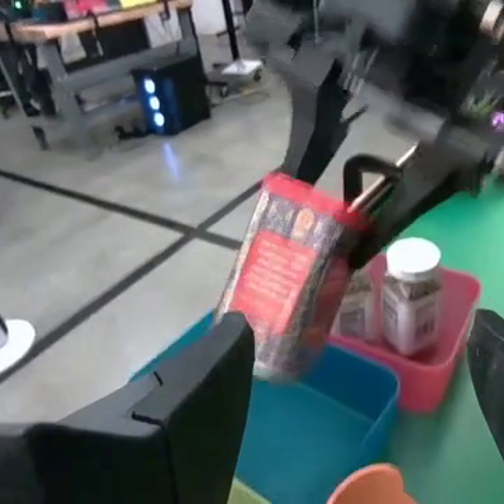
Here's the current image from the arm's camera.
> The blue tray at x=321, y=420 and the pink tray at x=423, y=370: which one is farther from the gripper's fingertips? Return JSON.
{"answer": "blue tray"}
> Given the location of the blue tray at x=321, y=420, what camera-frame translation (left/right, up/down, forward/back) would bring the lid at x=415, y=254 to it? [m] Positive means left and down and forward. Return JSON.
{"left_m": 0.084, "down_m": 0.147, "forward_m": -0.006}
